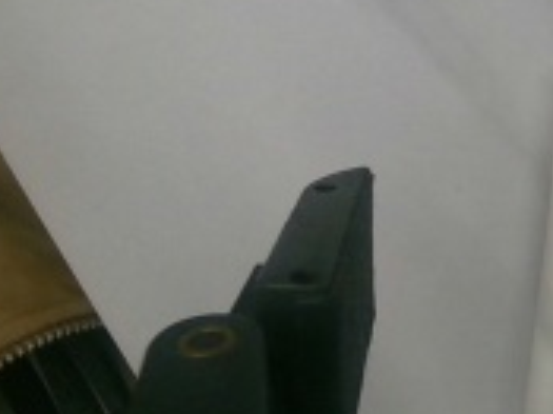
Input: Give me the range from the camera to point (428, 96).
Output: 6.5 in
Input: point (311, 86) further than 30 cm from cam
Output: No
